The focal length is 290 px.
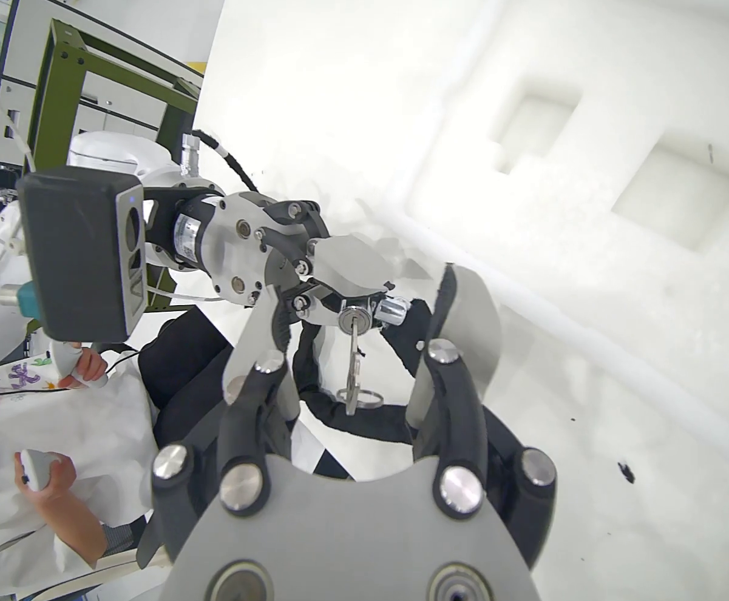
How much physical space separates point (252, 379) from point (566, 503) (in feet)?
0.84

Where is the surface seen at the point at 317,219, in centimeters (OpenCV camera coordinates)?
(-3.1, -5.0, 17.7)

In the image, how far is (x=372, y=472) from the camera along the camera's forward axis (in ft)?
1.01

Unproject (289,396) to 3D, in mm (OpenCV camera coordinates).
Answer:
(-24, 30, 90)

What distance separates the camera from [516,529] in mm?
63

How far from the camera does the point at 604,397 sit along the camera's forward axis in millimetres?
191

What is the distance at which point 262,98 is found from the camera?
1.198 ft

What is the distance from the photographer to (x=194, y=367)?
67.9 cm

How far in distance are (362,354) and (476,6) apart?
32.3 centimetres

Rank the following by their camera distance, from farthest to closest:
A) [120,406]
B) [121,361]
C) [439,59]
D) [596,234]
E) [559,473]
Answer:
1. [121,361]
2. [120,406]
3. [439,59]
4. [559,473]
5. [596,234]

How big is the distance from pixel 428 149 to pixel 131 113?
1.73 m

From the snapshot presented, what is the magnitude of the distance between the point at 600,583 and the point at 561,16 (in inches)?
15.43

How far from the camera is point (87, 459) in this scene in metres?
0.56

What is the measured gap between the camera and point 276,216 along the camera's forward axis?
0.17 meters

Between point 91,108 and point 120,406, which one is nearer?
point 120,406

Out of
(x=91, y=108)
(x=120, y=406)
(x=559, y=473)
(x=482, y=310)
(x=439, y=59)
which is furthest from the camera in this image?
(x=91, y=108)

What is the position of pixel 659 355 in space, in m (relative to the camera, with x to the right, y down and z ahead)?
(0.159, 0.030, 0.146)

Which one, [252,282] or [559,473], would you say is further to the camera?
[559,473]

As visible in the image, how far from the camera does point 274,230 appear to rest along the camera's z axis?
0.17 meters

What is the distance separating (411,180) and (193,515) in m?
0.22

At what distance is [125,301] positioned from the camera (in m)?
0.12

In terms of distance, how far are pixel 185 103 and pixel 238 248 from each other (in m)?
0.66

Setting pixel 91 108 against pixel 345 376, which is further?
pixel 91 108
